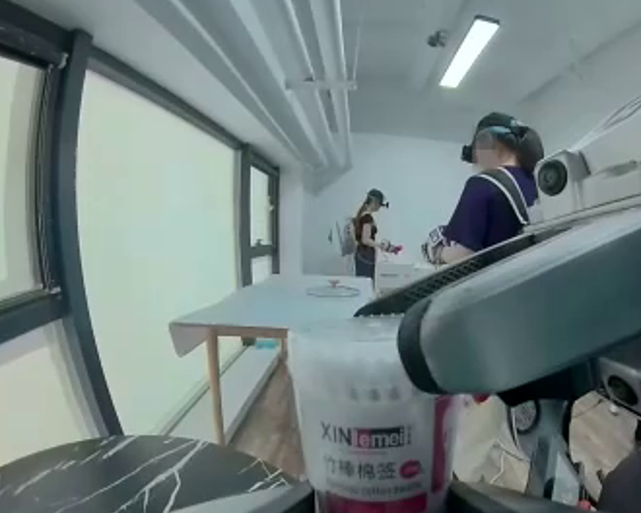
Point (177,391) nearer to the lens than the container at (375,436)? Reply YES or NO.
NO
